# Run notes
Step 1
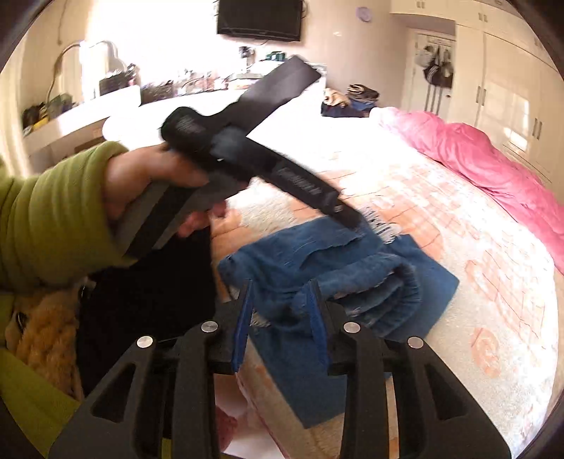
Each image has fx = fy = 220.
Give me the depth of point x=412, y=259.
22.2 cm

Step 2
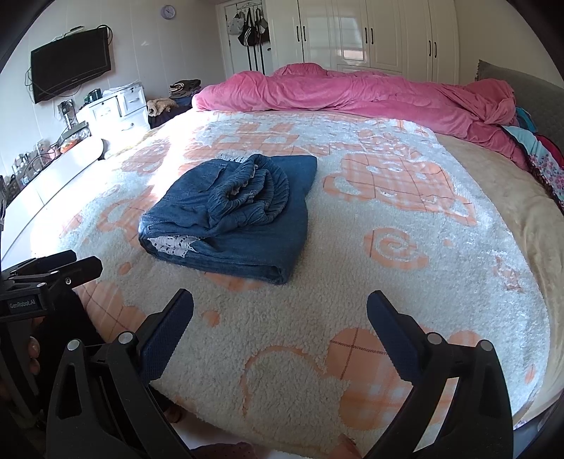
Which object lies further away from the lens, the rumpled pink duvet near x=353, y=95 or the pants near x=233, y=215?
the rumpled pink duvet

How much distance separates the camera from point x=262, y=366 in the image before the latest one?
15.6 cm

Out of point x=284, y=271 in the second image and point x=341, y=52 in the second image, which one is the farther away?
point x=341, y=52 in the second image

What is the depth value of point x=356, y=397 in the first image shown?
4.4 cm

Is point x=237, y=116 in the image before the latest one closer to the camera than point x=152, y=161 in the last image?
yep

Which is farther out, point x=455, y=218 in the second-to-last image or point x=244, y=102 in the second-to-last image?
point x=455, y=218 in the second-to-last image

